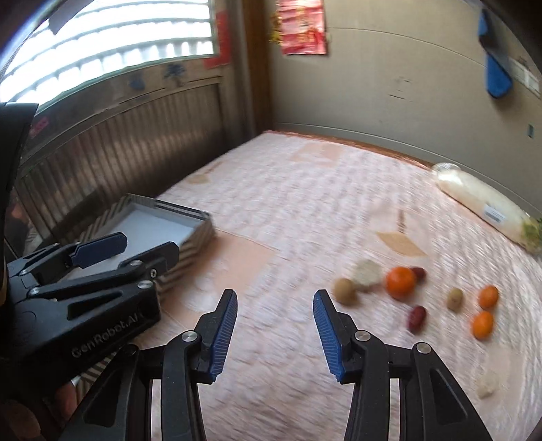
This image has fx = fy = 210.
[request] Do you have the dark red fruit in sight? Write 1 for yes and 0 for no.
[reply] 1
